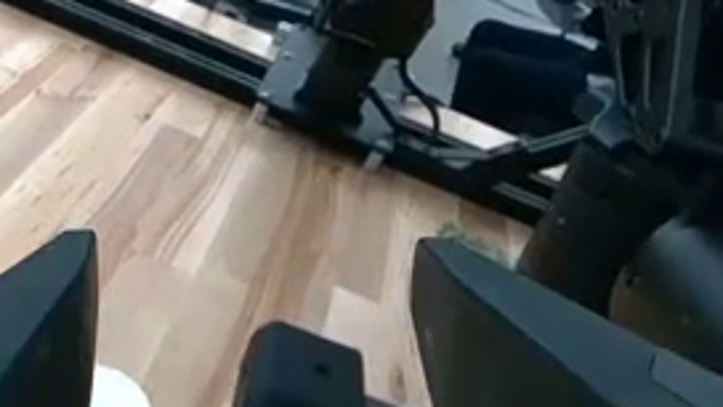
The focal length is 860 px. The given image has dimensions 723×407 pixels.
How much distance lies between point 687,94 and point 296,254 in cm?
40.8

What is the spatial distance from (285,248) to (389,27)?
0.692 feet

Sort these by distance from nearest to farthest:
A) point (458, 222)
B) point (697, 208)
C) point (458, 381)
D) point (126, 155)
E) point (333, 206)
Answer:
point (458, 381), point (697, 208), point (126, 155), point (333, 206), point (458, 222)

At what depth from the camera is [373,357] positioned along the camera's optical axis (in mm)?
551

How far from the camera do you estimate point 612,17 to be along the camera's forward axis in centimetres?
25.7

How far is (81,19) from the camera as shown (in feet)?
2.443

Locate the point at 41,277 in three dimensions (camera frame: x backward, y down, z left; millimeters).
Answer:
(-86, 8, 33)

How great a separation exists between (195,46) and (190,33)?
0.019 metres

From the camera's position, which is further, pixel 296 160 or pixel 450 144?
pixel 450 144

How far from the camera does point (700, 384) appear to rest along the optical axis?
2.99 inches

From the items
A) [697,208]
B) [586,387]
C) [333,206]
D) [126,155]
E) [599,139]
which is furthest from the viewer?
[333,206]

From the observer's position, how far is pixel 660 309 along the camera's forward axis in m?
0.219

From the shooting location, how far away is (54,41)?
71.6cm

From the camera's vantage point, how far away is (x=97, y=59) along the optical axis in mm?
721

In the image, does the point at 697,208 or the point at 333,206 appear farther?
the point at 333,206

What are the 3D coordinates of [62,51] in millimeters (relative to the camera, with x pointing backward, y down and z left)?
(-703, -130, 256)

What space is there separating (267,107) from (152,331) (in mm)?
306

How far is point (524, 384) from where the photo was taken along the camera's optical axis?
0.281 ft

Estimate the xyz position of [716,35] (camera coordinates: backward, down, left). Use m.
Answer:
(-0.233, -0.043, -0.087)

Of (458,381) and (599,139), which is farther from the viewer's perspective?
(599,139)

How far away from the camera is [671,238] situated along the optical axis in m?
0.228

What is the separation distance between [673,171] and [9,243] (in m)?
0.382

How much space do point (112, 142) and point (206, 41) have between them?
0.698 feet
